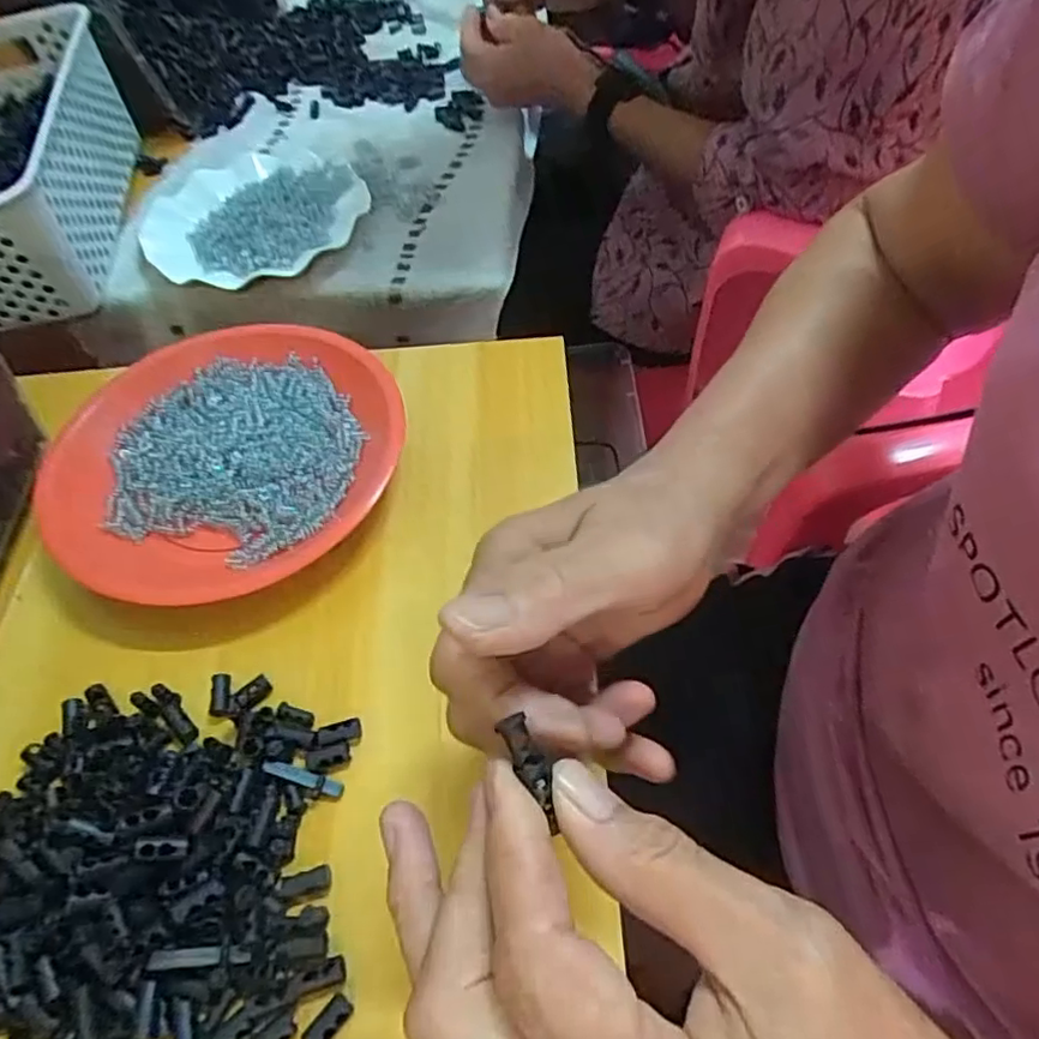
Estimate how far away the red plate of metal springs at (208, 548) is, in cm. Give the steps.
Edges: (41, 461), (399, 461)
Physical size ~ 20.4 cm
Size in the image = 399 - 41 = 358 px
Focal length ~ 710 px
Distance from the camera = focal length * physical size / size in the image = 710 * 20.4 / 358 = 40.5 cm
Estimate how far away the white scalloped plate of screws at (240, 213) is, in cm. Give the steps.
Edges: (139, 244), (369, 191)
Physical size ~ 20.5 cm
Size in the image = sqrt((369 - 139)**2 + (244 - 191)**2) = 236 px
Distance from the camera = focal length * physical size / size in the image = 710 * 20.5 / 236 = 61.7 cm
